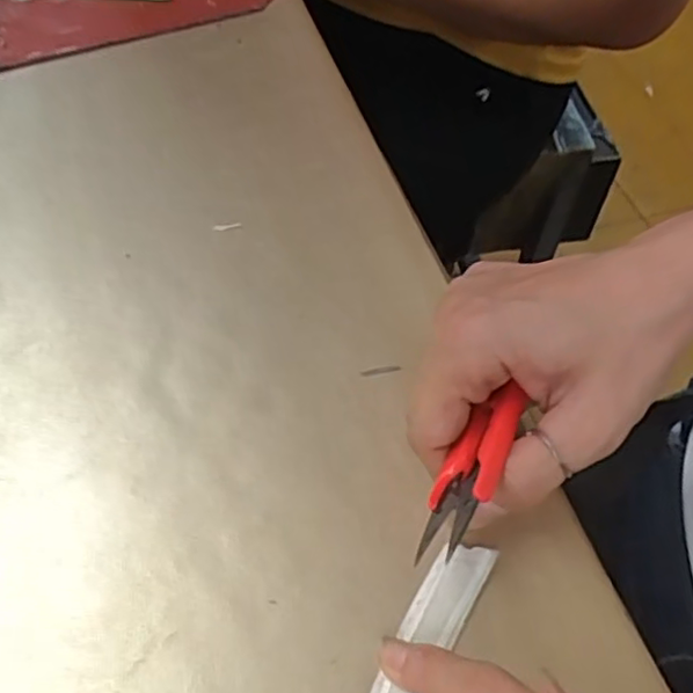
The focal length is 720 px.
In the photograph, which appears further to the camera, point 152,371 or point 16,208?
point 16,208

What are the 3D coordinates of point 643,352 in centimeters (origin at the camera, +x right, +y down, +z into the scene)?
(9.6, 0.2, 23.8)

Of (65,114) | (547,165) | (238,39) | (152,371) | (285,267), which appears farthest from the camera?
(547,165)

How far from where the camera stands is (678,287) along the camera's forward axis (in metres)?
0.243

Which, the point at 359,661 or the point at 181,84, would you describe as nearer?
the point at 359,661

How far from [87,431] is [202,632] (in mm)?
92

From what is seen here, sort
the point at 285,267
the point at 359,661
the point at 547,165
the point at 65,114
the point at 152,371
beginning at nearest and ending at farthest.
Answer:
1. the point at 359,661
2. the point at 152,371
3. the point at 285,267
4. the point at 65,114
5. the point at 547,165

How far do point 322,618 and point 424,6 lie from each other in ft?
1.345

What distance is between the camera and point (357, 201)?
35.5 centimetres

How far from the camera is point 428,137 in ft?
2.246

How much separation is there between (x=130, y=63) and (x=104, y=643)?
319 millimetres

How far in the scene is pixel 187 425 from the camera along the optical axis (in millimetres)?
287

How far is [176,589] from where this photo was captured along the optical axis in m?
0.250

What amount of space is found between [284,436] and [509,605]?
4.07 inches

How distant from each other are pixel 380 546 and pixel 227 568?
55 millimetres

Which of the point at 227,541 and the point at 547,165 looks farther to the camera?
the point at 547,165

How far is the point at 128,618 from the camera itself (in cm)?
24.3

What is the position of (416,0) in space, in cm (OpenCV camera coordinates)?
(4.6, -22.9, 48.9)

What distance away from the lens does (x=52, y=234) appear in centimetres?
34.0

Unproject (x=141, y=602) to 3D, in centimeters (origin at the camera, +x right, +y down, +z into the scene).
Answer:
(-7.1, 8.9, 24.7)

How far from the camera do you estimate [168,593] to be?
0.249m

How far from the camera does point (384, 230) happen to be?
0.344 m

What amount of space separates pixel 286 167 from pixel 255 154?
18 mm
